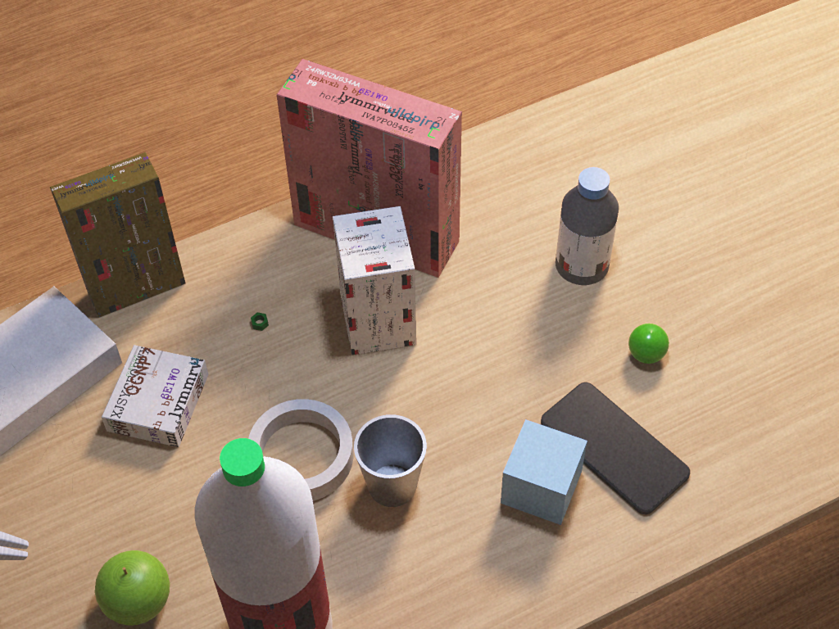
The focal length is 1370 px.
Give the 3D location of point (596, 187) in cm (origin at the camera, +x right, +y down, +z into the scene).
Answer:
(17.0, -12.3, 131.8)

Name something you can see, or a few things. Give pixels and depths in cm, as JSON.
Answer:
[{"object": "bottle", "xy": [587, 228], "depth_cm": 134.3}]

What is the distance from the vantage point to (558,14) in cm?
276.2

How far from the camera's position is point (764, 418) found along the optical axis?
132.4 centimetres

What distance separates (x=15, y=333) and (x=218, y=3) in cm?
158.5

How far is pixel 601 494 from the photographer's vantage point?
50.38 inches

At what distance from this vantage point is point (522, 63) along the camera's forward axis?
268.4 centimetres

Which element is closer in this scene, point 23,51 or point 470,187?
point 470,187

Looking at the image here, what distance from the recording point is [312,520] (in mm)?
1020

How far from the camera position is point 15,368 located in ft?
4.345

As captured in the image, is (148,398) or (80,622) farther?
(148,398)

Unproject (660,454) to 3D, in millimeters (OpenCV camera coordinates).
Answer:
(229, 132, 1294)

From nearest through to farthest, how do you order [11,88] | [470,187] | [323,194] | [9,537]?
[9,537] → [323,194] → [470,187] → [11,88]

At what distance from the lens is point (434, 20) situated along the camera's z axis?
9.045ft

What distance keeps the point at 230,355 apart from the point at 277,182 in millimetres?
1179

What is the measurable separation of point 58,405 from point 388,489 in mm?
346

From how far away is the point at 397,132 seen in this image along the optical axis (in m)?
1.275

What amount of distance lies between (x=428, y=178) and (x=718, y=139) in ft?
1.328
